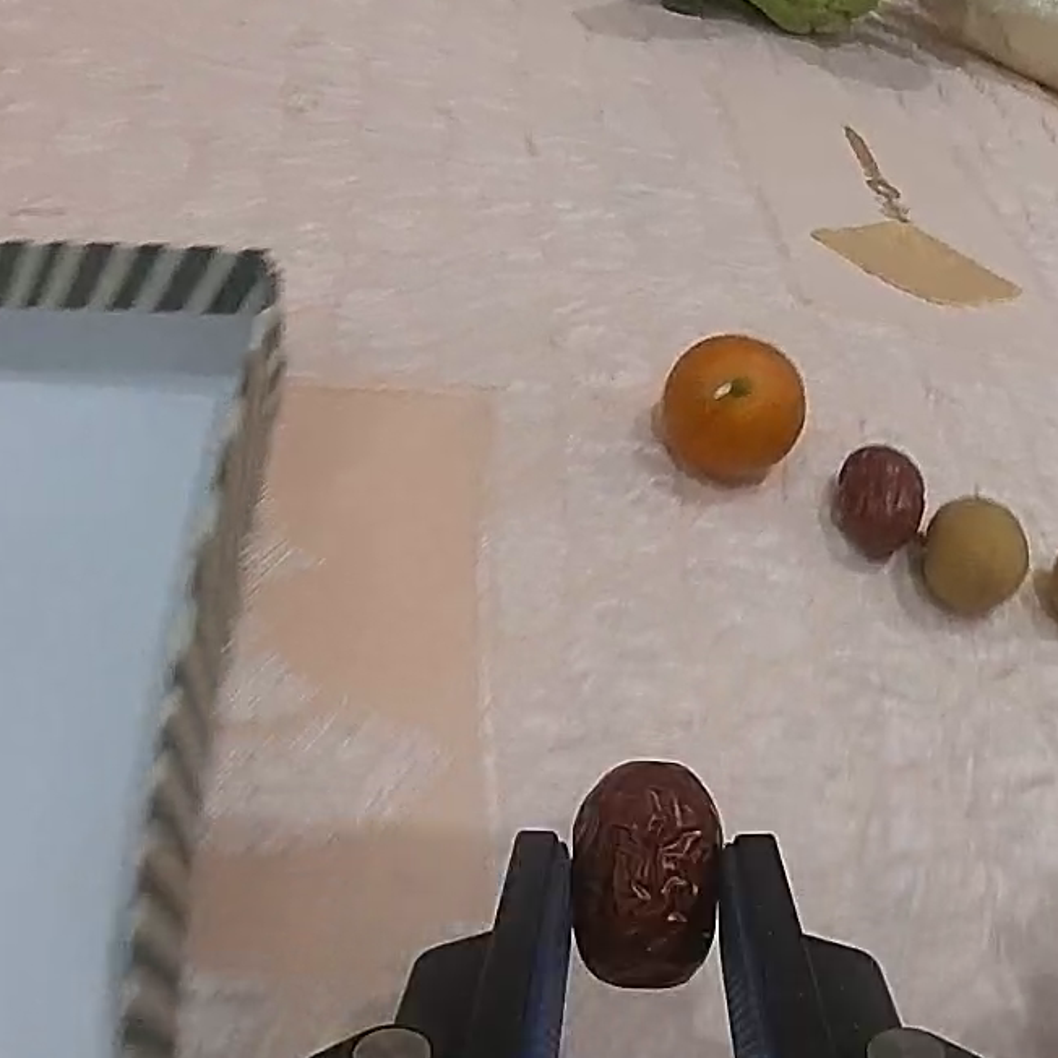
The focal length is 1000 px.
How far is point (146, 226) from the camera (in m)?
0.244
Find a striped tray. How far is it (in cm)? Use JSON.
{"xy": [229, 479], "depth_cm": 17.0}
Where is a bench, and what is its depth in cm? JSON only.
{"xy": [487, 109], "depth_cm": 30.3}
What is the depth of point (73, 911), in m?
0.152
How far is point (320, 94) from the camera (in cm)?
29.2
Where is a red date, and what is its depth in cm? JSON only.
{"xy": [646, 896], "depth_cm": 11.6}
